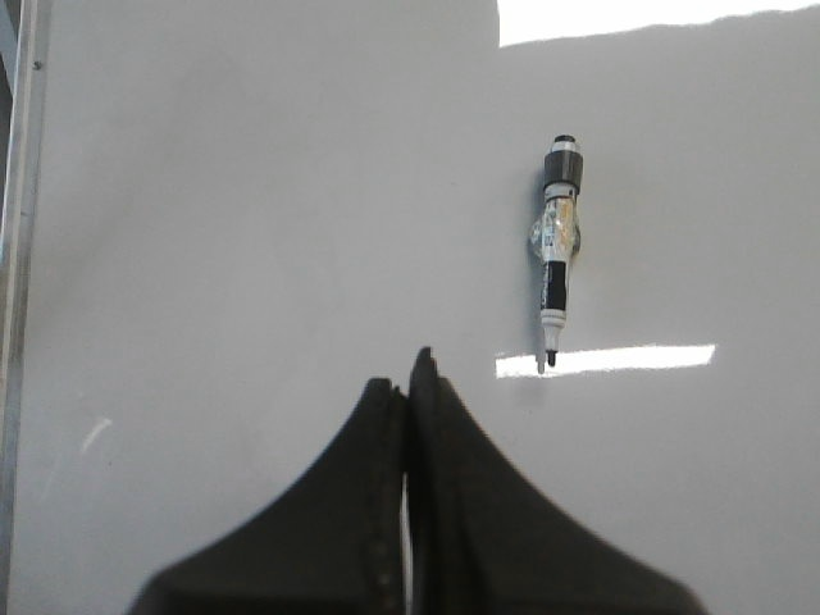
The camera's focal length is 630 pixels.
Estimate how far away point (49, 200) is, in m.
0.42
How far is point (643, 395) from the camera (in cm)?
35.9
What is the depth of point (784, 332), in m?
0.36
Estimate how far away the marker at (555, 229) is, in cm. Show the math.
Real span ≈ 13.7 cm
Edges: (551, 365), (558, 136)
Span in the image = √((558 − 551)² + (365 − 136)²) = 229 px
Depth = focal length × real span ÷ span in the image = 630 × 13.7 ÷ 229 = 37.7 cm
